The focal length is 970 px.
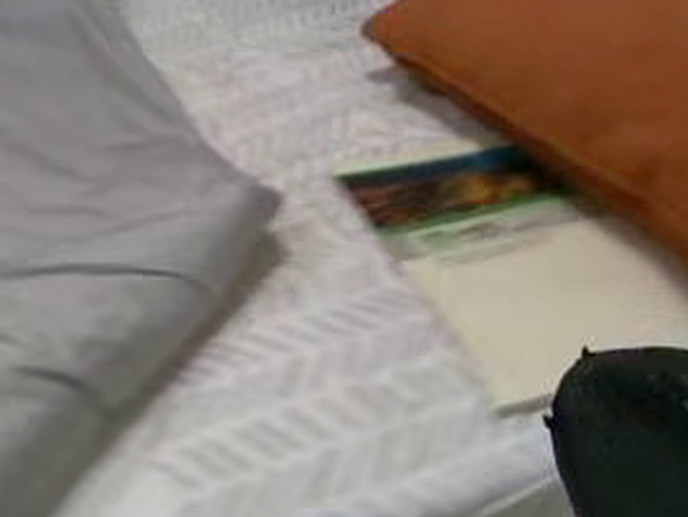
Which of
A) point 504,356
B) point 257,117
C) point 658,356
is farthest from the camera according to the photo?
point 257,117

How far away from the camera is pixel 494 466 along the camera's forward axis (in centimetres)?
55.8

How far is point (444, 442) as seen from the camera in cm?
56.3

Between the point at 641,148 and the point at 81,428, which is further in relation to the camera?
the point at 641,148

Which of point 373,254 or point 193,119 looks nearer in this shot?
point 373,254

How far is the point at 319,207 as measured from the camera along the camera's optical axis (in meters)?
0.75

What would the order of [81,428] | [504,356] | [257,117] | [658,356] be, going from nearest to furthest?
[658,356] → [81,428] → [504,356] → [257,117]

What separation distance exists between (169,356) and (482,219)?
27.0 cm

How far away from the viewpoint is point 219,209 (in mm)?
645

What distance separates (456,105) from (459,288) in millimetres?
265

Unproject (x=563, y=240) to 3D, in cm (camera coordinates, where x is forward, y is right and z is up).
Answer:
(70.7, 15.1, 1.1)

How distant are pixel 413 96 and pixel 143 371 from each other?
0.44m

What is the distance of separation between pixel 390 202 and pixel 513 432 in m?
0.24

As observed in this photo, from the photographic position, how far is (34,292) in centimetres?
56.7

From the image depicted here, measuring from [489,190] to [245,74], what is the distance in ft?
1.05

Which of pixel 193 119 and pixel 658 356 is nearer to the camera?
pixel 658 356

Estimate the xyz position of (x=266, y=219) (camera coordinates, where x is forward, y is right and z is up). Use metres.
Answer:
(0.670, -0.054, 0.027)

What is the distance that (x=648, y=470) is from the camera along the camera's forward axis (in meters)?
0.09

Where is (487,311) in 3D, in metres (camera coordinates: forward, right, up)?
(0.646, 0.092, -0.036)

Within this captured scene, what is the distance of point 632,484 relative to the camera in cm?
9.1

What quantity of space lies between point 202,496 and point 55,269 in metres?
0.18

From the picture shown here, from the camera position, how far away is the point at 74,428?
1.658 ft

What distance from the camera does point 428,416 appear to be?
1.886ft
